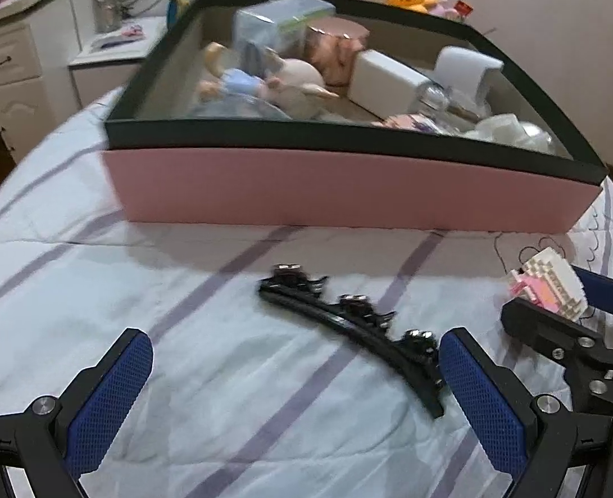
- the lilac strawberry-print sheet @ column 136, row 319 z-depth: not in this picture
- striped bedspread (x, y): column 245, row 452
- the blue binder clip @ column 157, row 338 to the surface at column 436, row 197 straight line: not in this picture
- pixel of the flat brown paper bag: not found
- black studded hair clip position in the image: column 352, row 328
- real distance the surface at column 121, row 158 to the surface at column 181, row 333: 76 mm
